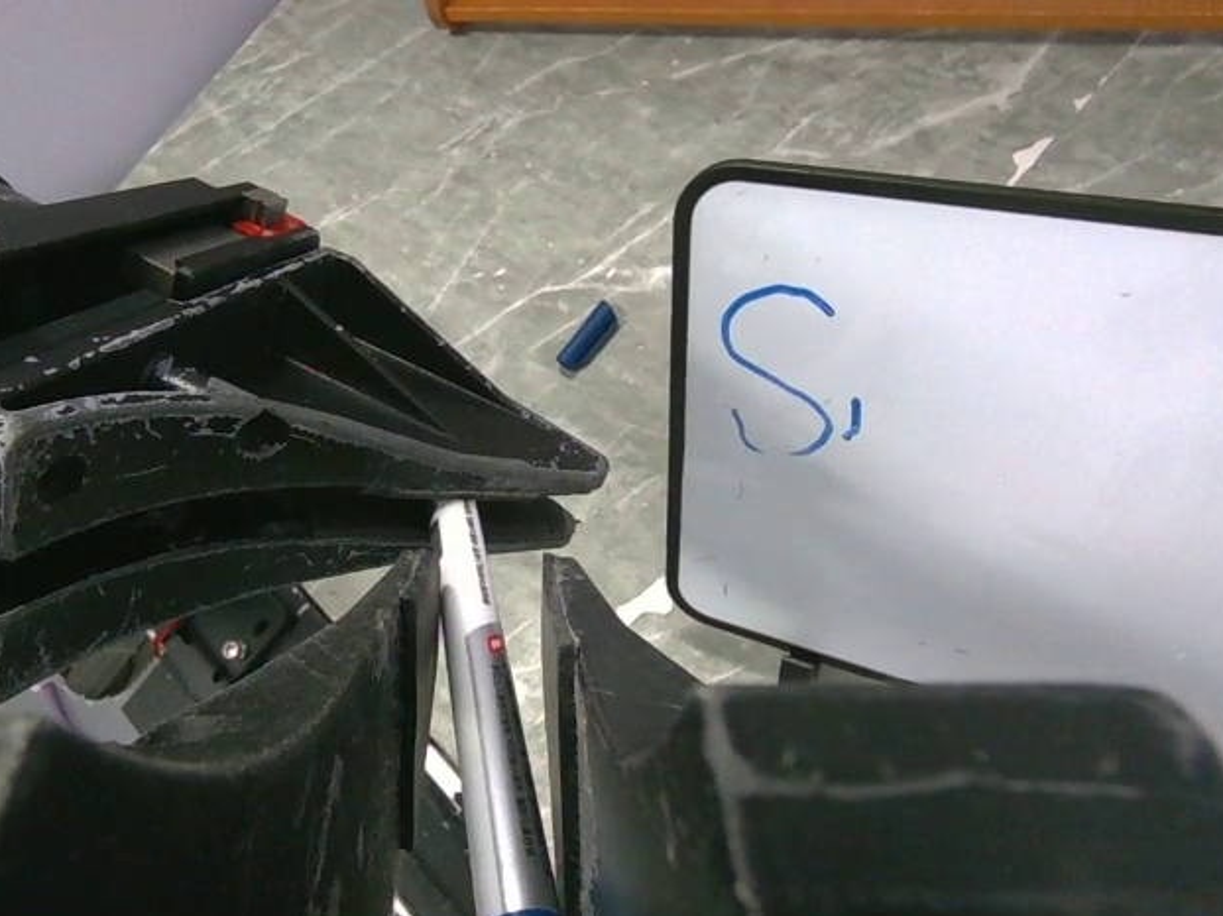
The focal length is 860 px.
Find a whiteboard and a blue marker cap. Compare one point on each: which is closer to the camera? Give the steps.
Whiteboard: at (1052, 453), depth ≈ 26.0 cm
Blue marker cap: at (586, 337), depth ≈ 46.1 cm
Comparison: 26.0 < 46.1
Closer to the camera: whiteboard
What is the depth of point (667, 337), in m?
0.456
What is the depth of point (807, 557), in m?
0.335
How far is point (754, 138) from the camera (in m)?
0.473
